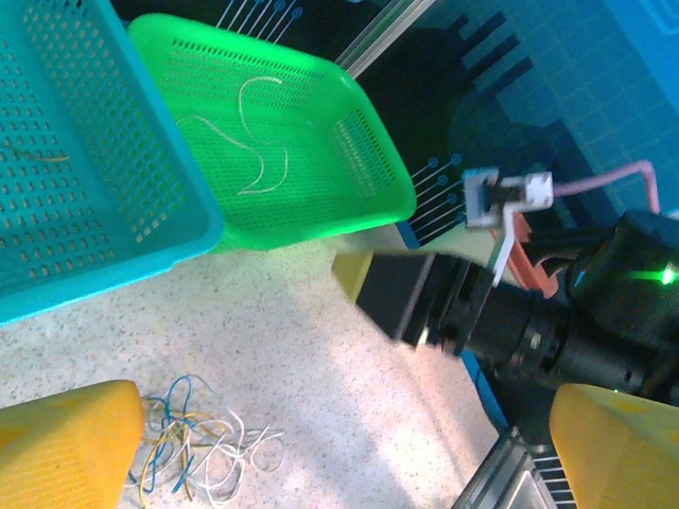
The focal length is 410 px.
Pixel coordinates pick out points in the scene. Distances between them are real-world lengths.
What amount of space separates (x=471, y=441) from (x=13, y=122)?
0.674 m

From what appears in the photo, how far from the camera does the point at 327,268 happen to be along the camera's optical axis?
56.3 centimetres

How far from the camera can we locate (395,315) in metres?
0.247

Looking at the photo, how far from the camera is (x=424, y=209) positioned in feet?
2.490

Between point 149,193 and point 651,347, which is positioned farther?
point 149,193

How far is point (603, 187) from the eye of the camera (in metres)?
0.579

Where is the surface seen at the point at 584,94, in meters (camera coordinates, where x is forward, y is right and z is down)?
(0.577, 0.346, -0.225)

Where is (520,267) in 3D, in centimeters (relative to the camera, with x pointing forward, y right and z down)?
(50.5, 22.2, 1.7)

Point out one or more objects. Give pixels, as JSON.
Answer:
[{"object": "cables", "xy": [202, 445]}]

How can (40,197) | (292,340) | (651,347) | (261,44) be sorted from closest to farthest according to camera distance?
(651,347), (40,197), (292,340), (261,44)

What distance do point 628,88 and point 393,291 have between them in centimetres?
52.1

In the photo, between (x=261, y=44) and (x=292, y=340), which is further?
(x=261, y=44)

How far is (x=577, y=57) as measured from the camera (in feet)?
1.887

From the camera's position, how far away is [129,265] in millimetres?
272

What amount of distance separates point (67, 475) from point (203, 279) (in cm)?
36.8

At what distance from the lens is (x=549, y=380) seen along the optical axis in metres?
0.262

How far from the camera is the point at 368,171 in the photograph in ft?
2.135
